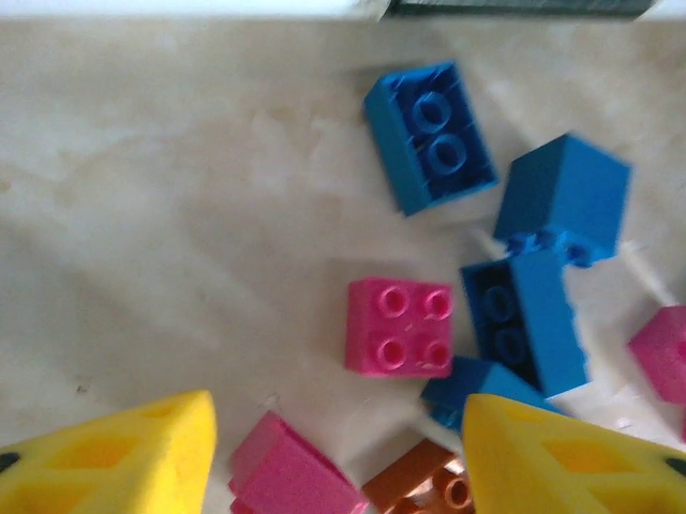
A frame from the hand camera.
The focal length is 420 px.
- Which way should I jog the tool to line it up with the blue brick at (524, 322), left or right? Use a full sentence.
- The side of the gripper that the blue brick at (524, 322) is on is the right.
- Is the pink two-by-two brick at (399, 326) within a radius of 10 cm around the gripper fingertips?
- Yes.
- Tool tip moves 10 cm along its heading. Still short of the blue brick at (524, 322) afterwards?
- No.
